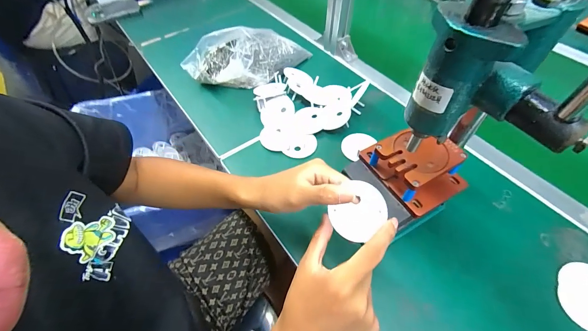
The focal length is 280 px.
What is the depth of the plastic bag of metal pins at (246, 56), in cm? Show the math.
Opposite edges: (196, 44), (310, 57)
Real size ~ 23.7 cm
Apparent size = sqrt((310 - 196)**2 + (57 - 44)**2) = 115 px
Distance = focal length * real size / apparent size = 280 * 23.7 / 115 = 57.7 cm
